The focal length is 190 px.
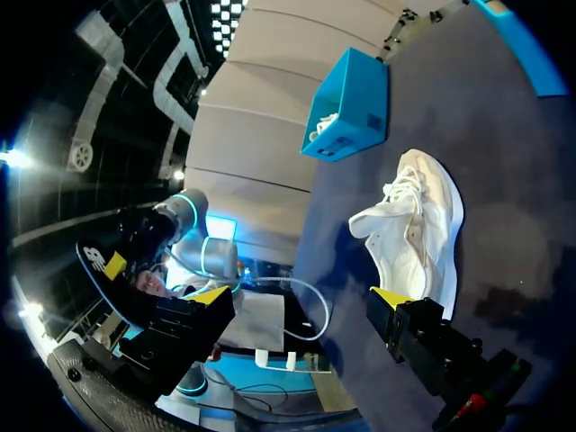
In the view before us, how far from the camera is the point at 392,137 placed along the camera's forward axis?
0.396 m

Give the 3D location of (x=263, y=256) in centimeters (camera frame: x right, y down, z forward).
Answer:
(-46.6, 44.2, 230.2)

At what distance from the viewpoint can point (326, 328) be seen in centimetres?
53.3

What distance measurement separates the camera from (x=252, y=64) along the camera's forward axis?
1.627m

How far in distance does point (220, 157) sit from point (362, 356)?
1.987 meters

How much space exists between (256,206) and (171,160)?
16.978 ft

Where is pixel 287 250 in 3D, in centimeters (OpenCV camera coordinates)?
(-16.3, 36.1, 232.3)

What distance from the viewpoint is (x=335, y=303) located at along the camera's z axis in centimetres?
52.3

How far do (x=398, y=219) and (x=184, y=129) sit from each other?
6.949 metres

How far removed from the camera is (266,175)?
6.315 feet

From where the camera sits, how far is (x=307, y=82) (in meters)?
1.798

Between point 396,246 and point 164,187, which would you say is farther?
point 164,187

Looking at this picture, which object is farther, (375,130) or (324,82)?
(324,82)

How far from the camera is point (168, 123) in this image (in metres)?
4.347

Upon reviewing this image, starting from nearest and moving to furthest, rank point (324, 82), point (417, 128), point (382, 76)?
1. point (417, 128)
2. point (382, 76)
3. point (324, 82)

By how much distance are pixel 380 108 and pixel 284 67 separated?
2.038 metres

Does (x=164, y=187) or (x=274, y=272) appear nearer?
(x=274, y=272)

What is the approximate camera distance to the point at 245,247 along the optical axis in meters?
2.211

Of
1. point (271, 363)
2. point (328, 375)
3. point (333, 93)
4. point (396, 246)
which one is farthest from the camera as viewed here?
point (271, 363)

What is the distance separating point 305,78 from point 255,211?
1714 mm

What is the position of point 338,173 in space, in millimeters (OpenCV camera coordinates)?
(143, -181, 687)

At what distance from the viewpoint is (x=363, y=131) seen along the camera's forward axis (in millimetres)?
419

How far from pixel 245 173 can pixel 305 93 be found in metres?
1.135
